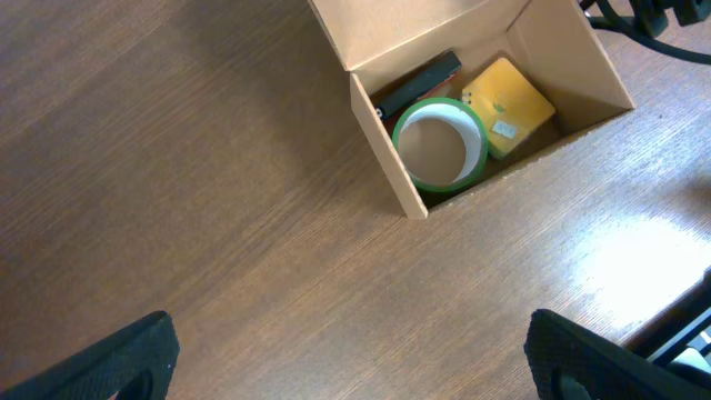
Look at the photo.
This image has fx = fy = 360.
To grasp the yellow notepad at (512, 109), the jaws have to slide right.
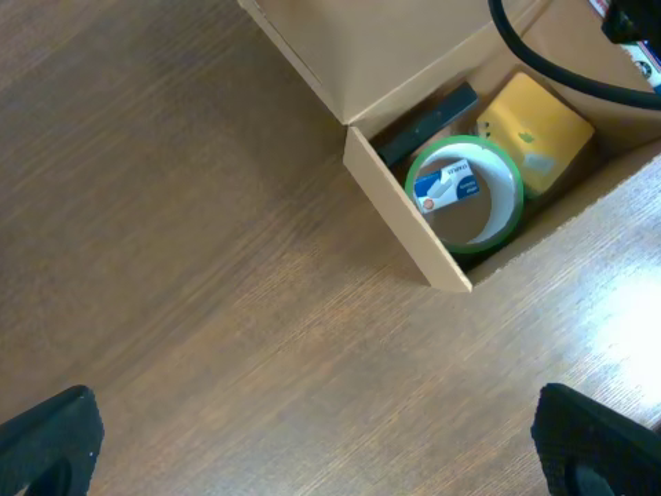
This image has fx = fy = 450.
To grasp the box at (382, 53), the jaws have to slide right.
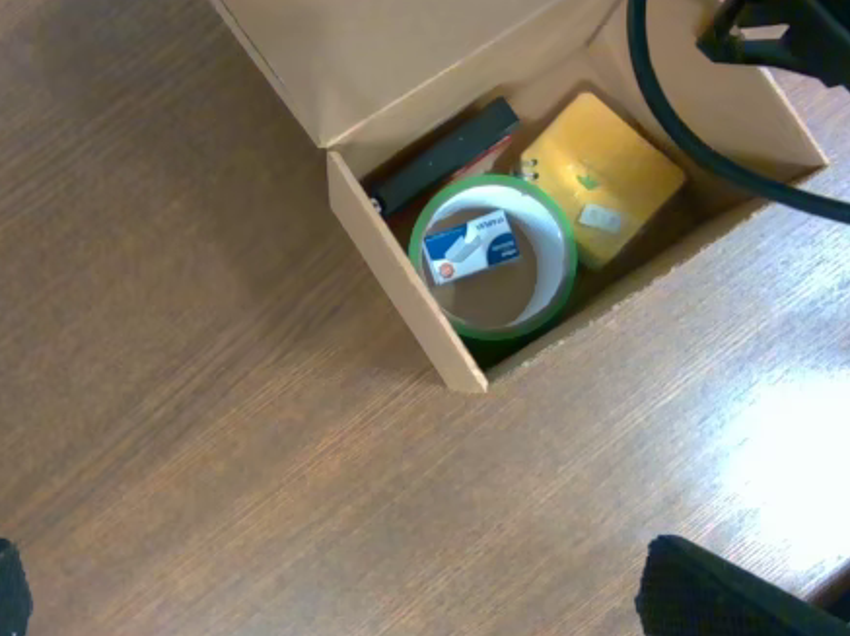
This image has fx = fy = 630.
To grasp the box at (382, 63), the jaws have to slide right.
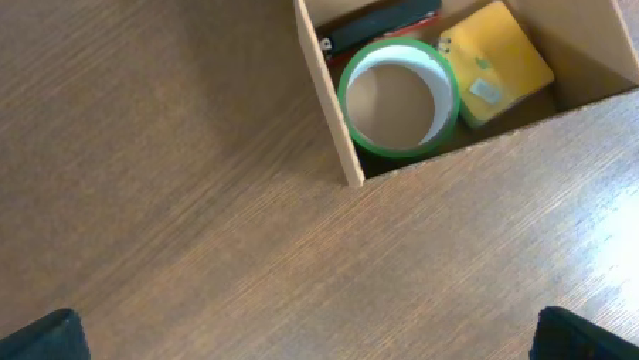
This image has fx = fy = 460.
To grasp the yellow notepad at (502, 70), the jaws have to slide right.
